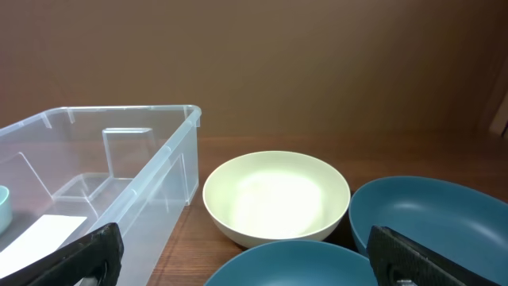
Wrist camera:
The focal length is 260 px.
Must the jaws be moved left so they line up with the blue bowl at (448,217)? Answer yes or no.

No.

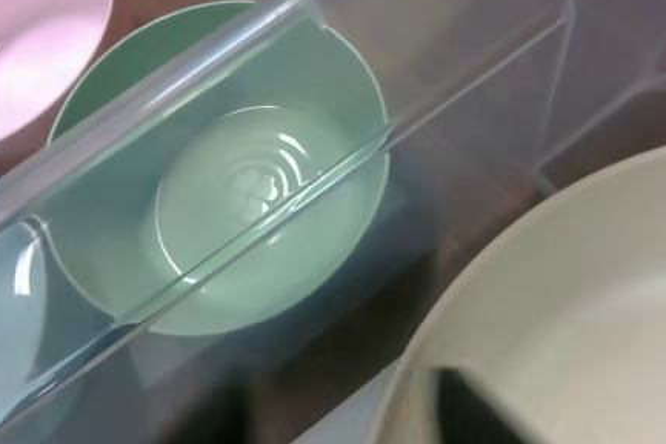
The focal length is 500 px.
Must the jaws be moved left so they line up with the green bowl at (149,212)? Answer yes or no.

Yes.

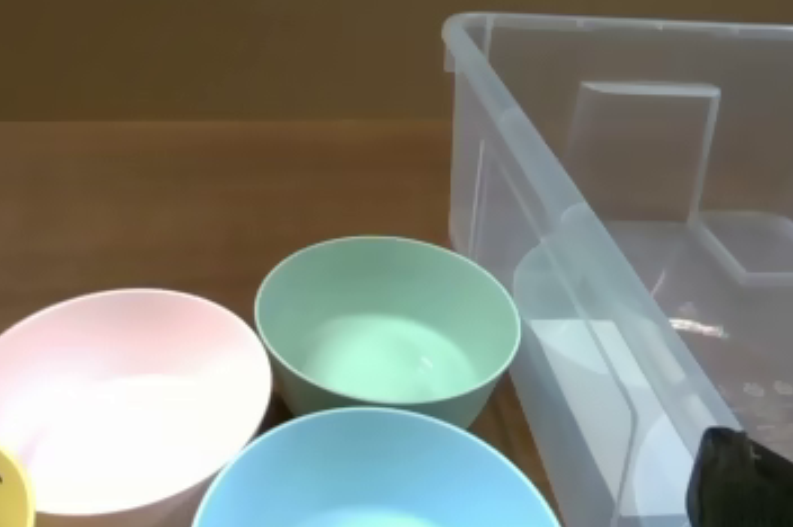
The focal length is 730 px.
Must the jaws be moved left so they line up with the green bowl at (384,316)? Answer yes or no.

No.

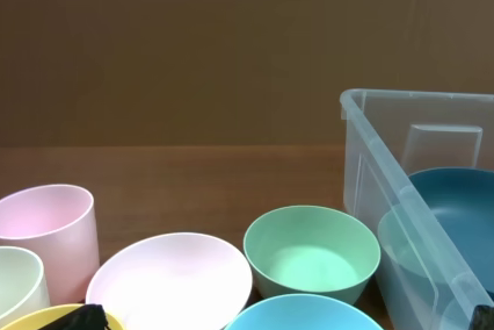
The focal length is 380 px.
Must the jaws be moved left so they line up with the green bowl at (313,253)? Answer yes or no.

No.

